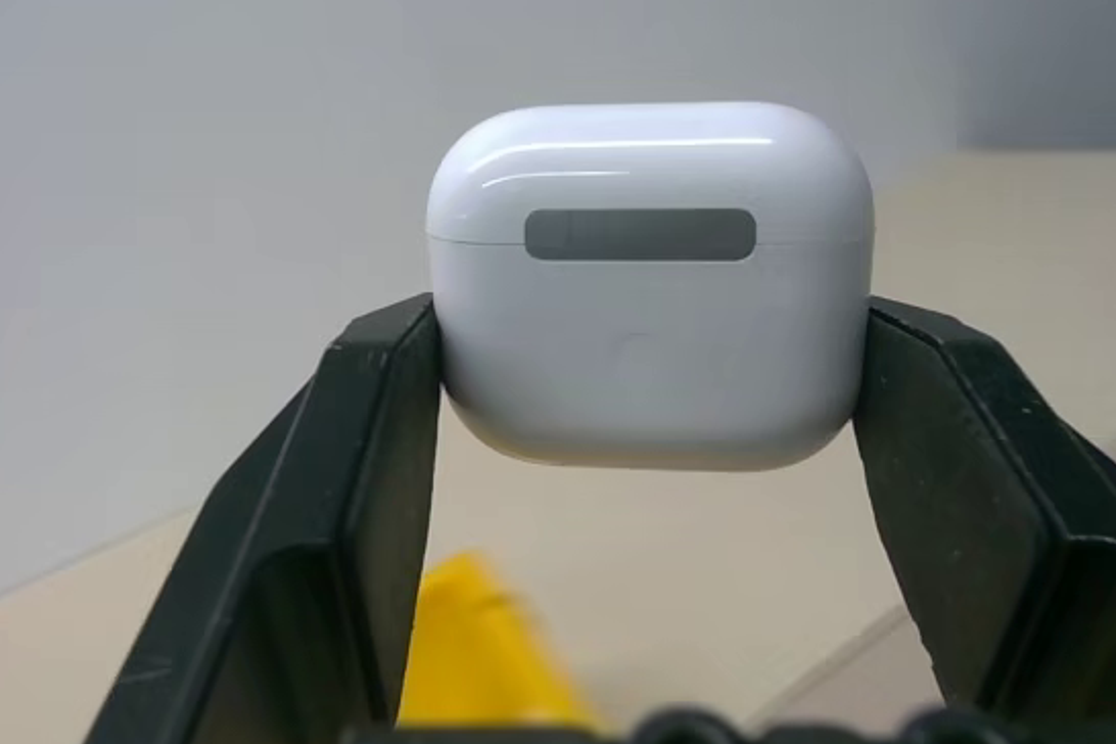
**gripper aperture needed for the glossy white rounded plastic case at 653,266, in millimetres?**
That'd be about 47 mm.

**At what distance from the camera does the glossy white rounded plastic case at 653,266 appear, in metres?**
0.09 m from the camera.

